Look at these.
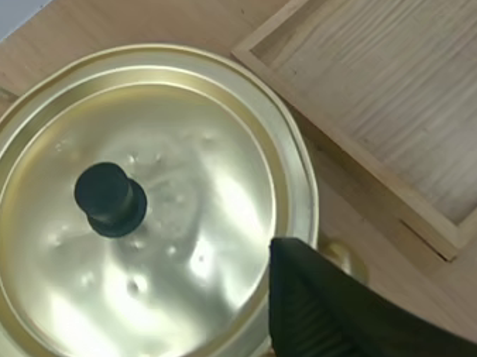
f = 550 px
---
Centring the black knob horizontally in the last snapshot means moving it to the right.
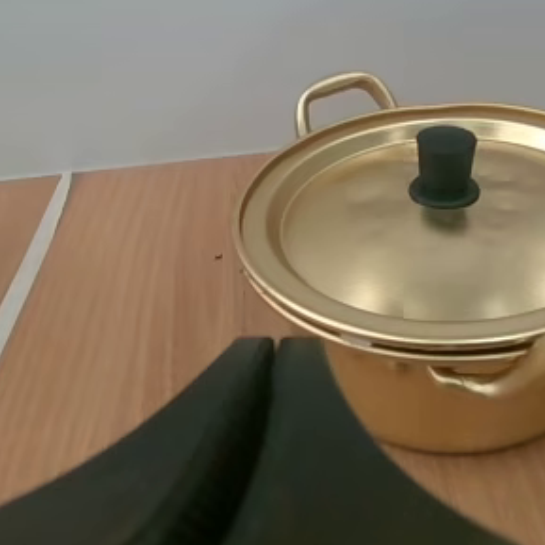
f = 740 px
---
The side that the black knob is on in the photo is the right.
